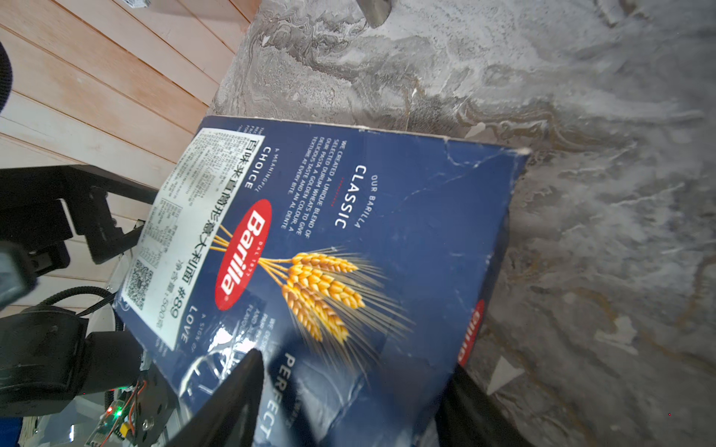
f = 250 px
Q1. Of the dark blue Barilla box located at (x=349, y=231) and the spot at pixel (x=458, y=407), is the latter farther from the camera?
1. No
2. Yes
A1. 1

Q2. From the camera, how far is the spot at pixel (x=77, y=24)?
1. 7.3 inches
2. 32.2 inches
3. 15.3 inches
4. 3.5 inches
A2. 3

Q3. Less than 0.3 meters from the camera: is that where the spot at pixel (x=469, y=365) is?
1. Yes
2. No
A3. 1

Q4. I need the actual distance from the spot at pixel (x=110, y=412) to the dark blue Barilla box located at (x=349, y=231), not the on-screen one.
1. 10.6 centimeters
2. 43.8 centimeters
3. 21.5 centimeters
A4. 2

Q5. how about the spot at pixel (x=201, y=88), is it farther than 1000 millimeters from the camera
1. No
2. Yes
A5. 1

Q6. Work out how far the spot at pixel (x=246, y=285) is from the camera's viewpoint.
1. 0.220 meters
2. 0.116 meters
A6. 2

